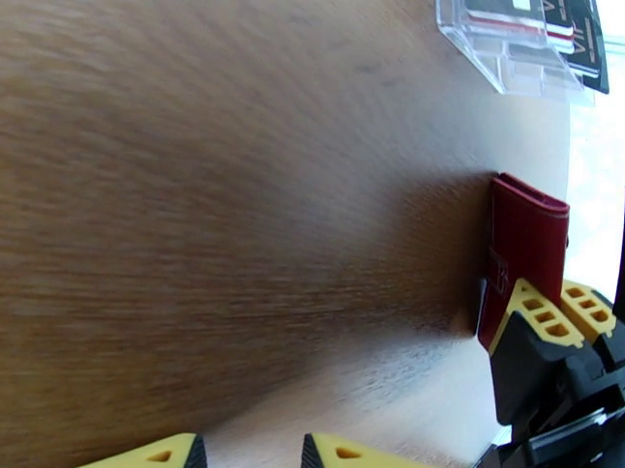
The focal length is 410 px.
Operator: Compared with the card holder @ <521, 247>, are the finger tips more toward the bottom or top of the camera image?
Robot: bottom
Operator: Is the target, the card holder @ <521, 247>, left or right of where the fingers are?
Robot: right
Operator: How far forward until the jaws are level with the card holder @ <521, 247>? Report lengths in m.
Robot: 0.093
